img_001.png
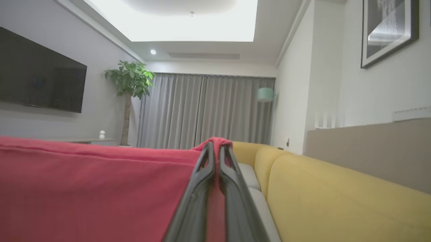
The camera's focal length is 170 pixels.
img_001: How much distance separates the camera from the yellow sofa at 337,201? 44 cm
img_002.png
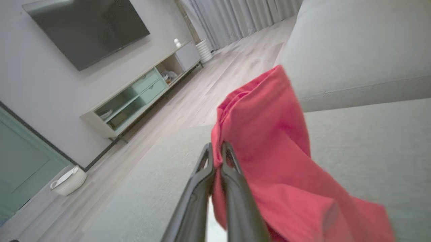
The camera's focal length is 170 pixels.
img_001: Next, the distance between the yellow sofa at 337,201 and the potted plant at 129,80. 330 cm
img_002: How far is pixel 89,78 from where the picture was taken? 191 cm
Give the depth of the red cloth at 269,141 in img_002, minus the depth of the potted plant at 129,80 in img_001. -279 cm
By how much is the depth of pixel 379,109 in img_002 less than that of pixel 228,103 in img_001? 327 cm
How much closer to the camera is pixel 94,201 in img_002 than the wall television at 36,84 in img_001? 48 cm
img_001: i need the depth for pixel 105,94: 283 cm
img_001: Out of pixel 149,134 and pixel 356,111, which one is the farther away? Pixel 149,134
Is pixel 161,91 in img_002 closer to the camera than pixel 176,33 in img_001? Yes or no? Yes
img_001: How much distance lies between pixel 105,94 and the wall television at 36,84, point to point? 107 cm
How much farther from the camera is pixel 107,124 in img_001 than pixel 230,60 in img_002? 47 cm
